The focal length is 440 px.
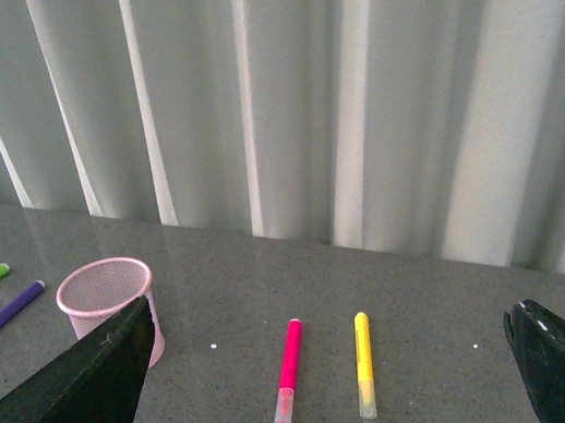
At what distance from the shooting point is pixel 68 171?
789mm

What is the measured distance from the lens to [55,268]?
0.639 meters

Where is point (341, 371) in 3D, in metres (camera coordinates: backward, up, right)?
(-0.455, -0.169, 0.063)

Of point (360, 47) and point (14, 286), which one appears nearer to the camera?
point (360, 47)

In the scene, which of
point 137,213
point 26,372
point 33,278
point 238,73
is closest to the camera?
point 26,372

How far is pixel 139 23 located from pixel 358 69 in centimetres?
28.9

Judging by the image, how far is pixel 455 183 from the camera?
59.6 cm

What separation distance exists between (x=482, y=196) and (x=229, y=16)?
1.367 ft

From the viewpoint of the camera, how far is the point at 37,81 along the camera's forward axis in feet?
2.304

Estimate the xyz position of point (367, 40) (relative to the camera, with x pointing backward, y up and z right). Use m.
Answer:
(-0.501, 0.198, 0.098)

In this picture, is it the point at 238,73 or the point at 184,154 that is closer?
the point at 238,73

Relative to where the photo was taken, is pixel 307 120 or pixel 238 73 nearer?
pixel 238 73

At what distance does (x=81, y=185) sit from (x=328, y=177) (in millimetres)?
457

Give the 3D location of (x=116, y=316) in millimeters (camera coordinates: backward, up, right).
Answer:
(-89, -22, -34)

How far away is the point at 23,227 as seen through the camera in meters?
0.752

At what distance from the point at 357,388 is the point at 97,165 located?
0.542 m

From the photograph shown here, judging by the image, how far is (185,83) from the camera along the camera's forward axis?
24.55 inches

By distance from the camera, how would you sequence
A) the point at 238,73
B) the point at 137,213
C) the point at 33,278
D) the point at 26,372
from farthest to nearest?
the point at 137,213
the point at 33,278
the point at 238,73
the point at 26,372

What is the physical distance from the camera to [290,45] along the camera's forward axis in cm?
55.8

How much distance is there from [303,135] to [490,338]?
0.356m

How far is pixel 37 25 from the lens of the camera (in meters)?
0.604

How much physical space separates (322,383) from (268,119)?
1.136 ft

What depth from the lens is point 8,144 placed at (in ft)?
2.459
